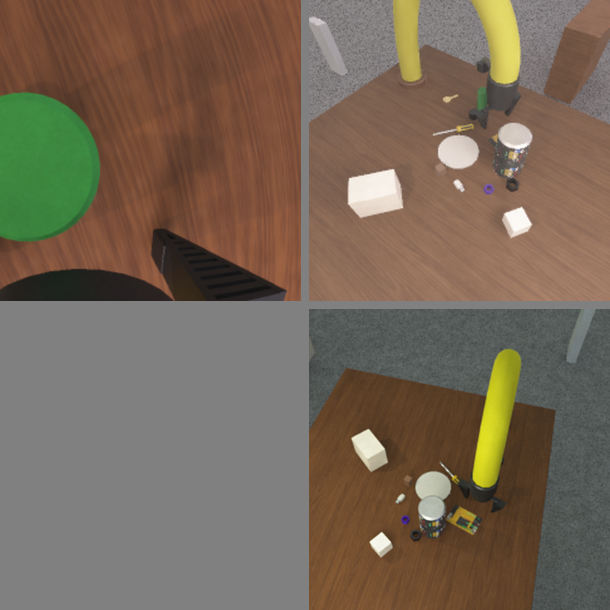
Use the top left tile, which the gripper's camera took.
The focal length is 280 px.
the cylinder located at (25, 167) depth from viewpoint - 0.04 m
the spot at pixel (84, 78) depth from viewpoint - 0.12 m
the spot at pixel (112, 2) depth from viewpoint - 0.12 m
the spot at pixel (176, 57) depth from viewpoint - 0.13 m
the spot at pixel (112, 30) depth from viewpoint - 0.12 m
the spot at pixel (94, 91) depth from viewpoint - 0.12 m
